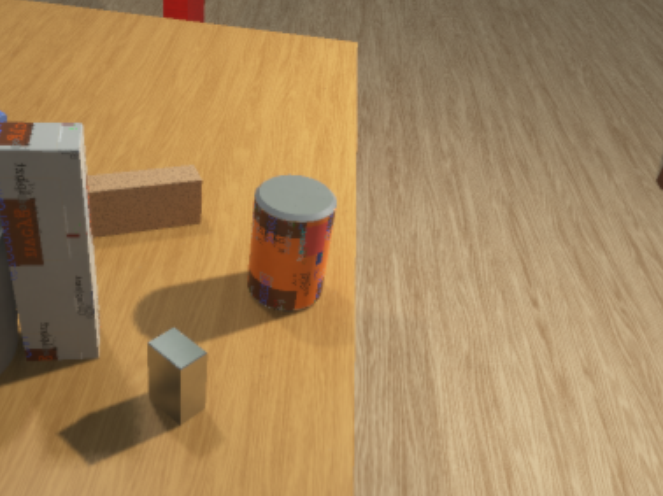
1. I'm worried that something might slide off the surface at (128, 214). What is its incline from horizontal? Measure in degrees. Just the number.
90
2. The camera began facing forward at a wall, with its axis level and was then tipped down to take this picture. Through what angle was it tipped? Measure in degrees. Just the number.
36
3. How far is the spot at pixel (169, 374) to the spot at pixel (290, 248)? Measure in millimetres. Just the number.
164
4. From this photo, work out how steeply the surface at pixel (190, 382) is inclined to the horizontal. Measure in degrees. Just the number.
90
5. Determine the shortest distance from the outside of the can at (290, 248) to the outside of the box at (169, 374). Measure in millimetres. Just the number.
126
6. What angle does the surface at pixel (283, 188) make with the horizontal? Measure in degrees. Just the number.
0
